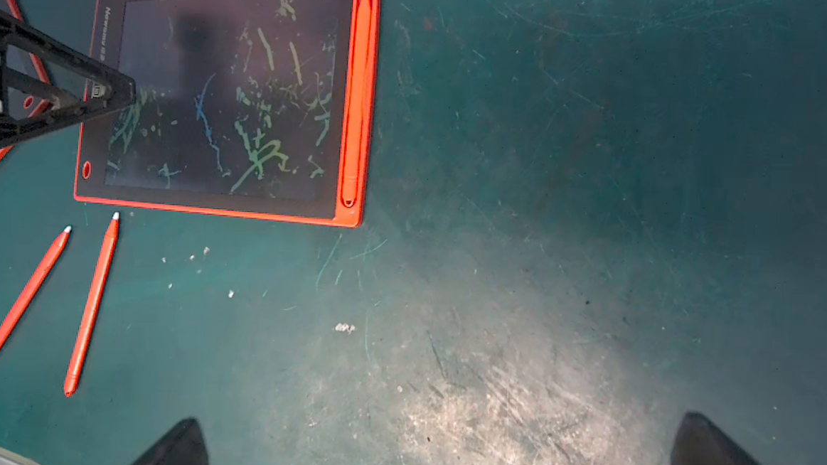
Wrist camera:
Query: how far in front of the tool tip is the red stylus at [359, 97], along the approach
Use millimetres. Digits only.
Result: 206
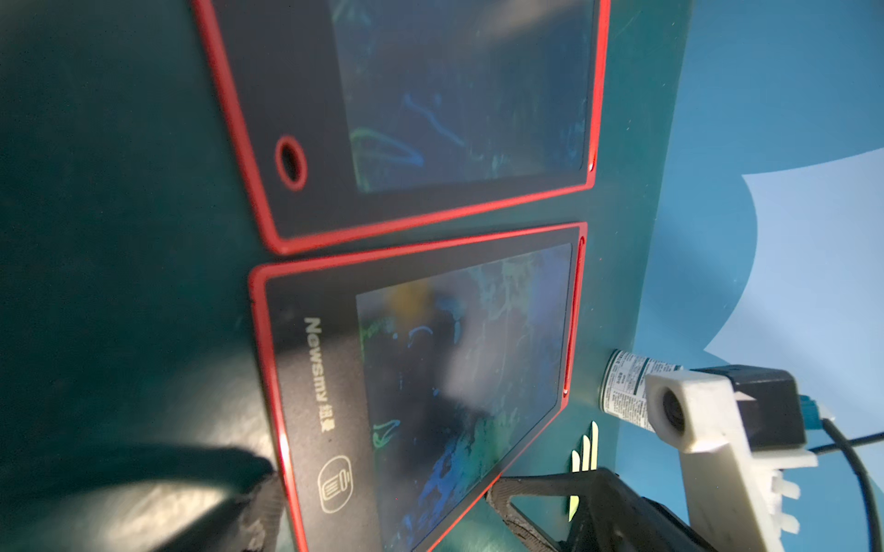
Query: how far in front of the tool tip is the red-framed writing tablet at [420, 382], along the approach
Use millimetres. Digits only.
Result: 39
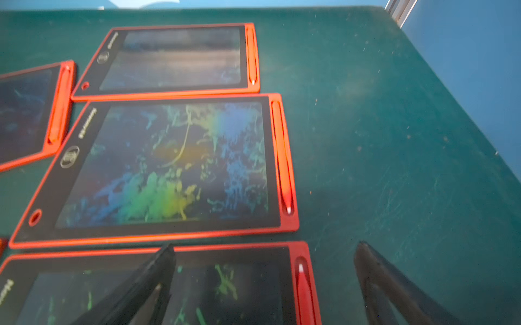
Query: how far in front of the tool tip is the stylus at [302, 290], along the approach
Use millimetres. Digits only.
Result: 16
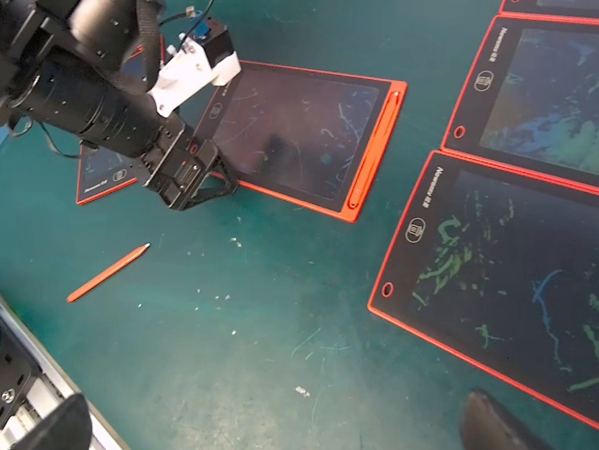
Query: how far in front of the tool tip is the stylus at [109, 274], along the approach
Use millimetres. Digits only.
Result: 295
